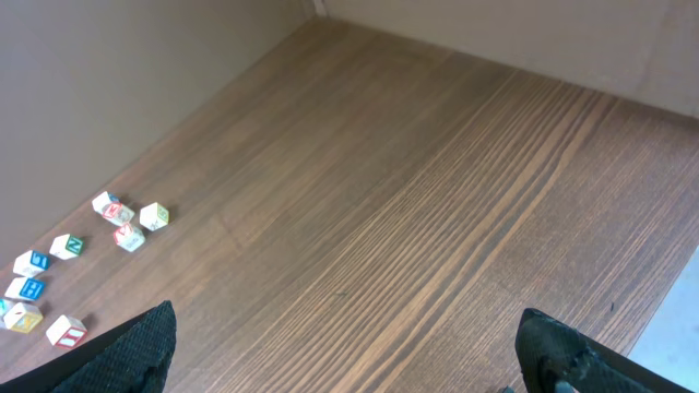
From where the picture was taken, the point at [532, 203] is about 0.421 m away.
The camera is separated from the point at [658, 115] by 0.440 m.
The point at [218, 317] and the point at [484, 199] sit about 0.370 m from each other.
The real-world distance between the point at [149, 292] and the point at [613, 57] is approximately 0.710 m.
The point at [617, 84] lies at a distance from the point at [658, 115] of about 0.062 m.
Relative to the camera, the point at [484, 199] sits at a depth of 0.441 m.
Judging by eye, the point at [613, 57] is 0.451 m from the camera.
